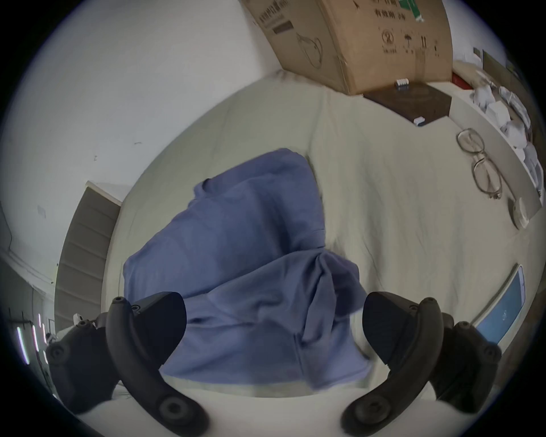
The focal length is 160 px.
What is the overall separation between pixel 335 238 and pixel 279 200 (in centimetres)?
9.3

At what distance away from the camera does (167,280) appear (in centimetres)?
26.7

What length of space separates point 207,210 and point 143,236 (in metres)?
0.328

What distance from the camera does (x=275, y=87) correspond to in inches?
18.96

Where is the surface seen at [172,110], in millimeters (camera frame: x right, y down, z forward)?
(-553, -595, 647)

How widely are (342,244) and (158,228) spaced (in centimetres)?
43.8

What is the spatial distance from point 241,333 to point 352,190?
0.234 m

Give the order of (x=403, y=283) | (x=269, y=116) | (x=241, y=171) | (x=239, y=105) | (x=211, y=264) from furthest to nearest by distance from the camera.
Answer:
(x=239, y=105), (x=269, y=116), (x=241, y=171), (x=211, y=264), (x=403, y=283)

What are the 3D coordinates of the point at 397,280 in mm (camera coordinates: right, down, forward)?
(130, 64, 127)

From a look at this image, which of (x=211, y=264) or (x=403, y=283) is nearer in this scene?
(x=403, y=283)

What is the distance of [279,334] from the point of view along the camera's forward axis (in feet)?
0.499

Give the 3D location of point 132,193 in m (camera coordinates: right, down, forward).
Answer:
(-0.889, -0.161, 0.765)

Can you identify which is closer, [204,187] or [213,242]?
[213,242]

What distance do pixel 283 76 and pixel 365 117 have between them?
1.777 feet

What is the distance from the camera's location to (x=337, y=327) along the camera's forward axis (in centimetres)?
13.3

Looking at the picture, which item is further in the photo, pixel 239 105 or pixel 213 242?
pixel 239 105

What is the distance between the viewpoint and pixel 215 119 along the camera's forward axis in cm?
55.6

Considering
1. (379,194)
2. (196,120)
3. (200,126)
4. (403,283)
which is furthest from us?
(196,120)

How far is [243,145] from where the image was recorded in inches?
13.66

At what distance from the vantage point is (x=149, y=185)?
602 mm

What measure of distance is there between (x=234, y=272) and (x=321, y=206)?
0.150m

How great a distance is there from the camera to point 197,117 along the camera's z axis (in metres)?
0.734

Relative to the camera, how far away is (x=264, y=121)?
14.38 inches
